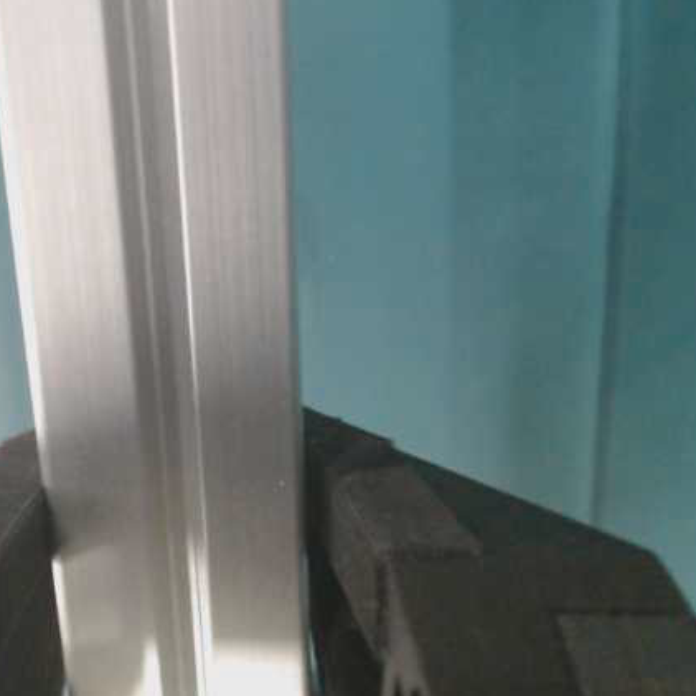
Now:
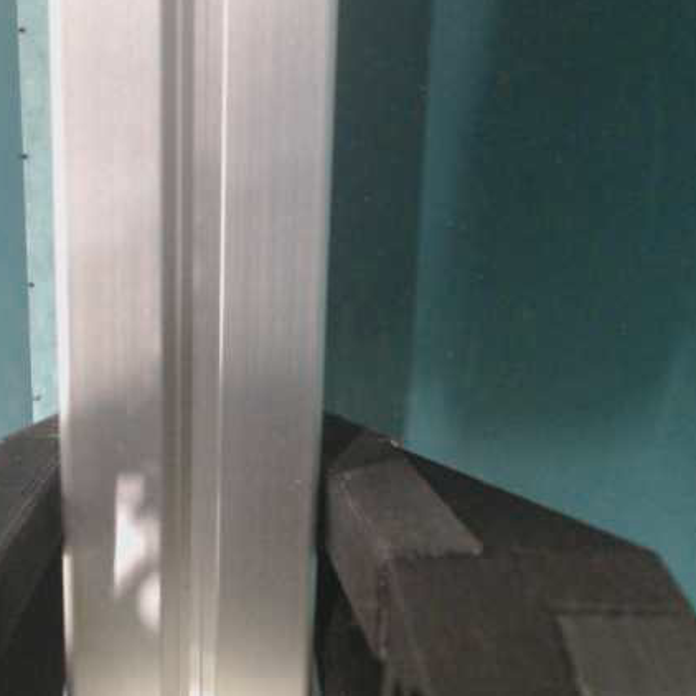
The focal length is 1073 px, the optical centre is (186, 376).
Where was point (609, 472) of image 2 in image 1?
[370, 164]
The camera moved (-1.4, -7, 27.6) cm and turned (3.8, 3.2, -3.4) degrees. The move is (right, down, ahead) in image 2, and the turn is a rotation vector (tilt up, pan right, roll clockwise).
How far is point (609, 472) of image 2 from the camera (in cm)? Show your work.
In image 1: (370, 164)
Lens distortion: small
With the camera's turn undone = (370, 164) rotated by (-3.8, -3.2, 3.4) degrees = (317, 248)
Parallax in x = 317 - 609 = -292 px
Pixels from centre = 317 - 186 = 131 px
Depth = (focal length × move right - pixels from centre × move ahead) / parallax = (1073 × (-1.4) - 131 × 27.6) / (-292) = (-1502.2 - 3615.6) / (-292) = -5117.8 / (-292) = 17.5 cm
